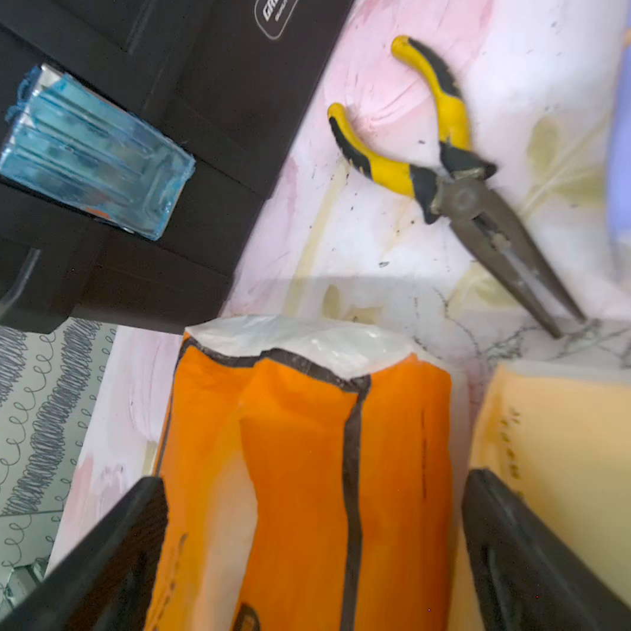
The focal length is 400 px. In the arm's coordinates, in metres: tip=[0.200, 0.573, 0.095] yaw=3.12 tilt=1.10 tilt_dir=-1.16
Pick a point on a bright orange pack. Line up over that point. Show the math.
Bright orange pack: at (302, 473)
Going straight down, the gripper lands at: (326, 494)
Gap right in the image ≈ -0.006 m
Gap up in the image ≈ 0.005 m
Image right, in the arm's axes = (cos(yaw), sin(yaw)) = (cos(3.12), sin(3.12)) = (-1.000, 0.022)
Image up, in the arm's axes = (-sin(yaw), cos(yaw)) = (-0.022, -1.000)
Move = gap right × image right + gap up × image up = -0.006 × (-1.000, 0.022) + 0.005 × (-0.022, -1.000) = (0.006, -0.005) m
New position = tip + move = (0.200, 0.573) + (0.006, -0.005) = (0.206, 0.568) m
Length of the move = √(0.006² + (-0.005)²) = 0.008 m
Lined up before moving (within 0.02 m)? 0.008 < 0.02, so yes
